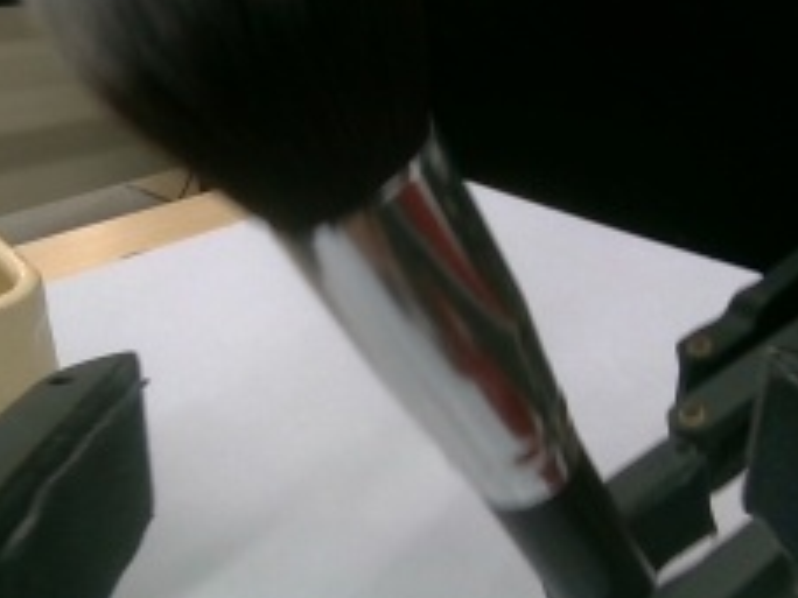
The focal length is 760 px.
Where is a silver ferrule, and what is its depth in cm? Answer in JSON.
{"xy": [404, 264], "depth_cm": 7.8}
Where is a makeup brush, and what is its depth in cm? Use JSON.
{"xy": [236, 29], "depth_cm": 5.9}
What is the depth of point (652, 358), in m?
0.387
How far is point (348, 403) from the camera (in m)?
0.336
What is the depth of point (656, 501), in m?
0.143
